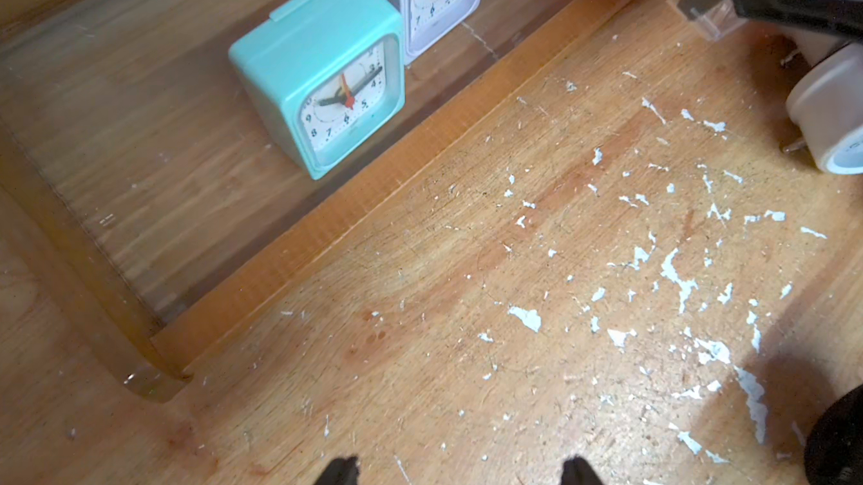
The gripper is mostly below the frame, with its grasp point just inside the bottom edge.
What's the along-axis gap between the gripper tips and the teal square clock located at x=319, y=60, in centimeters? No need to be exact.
10 centimeters
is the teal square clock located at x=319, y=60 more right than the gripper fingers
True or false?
False
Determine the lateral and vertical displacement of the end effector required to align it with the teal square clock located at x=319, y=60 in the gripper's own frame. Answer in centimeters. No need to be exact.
Left 5 centimeters, then up 7 centimeters
